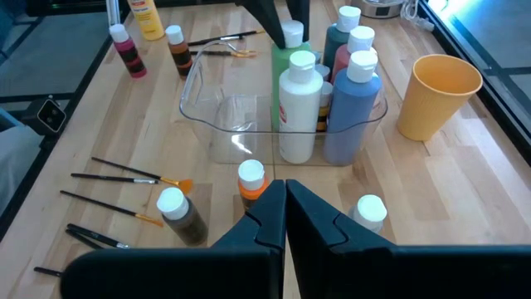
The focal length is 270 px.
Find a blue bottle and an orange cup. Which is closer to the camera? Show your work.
Blue bottle: pixel (358, 82), depth ≈ 28.0 cm
Orange cup: pixel (446, 79), depth ≈ 37.4 cm
Depths: 28.0 < 37.4
Answer: blue bottle
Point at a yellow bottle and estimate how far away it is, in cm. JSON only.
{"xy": [153, 24], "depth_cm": 59.9}
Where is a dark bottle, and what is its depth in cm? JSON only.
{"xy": [181, 216], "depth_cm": 26.7}
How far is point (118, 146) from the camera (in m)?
0.436
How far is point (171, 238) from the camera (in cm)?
34.1
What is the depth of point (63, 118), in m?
0.462
